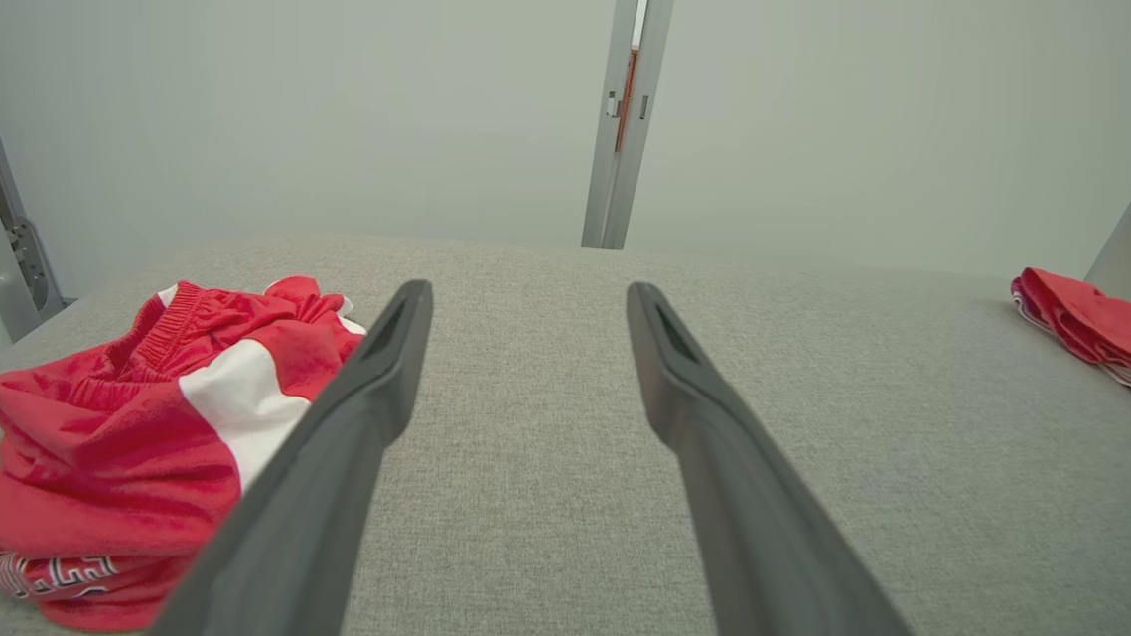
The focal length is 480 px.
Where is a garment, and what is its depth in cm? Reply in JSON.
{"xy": [145, 424], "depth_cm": 18.2}
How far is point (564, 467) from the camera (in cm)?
26.2
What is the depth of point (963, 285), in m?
0.524
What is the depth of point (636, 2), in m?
0.693
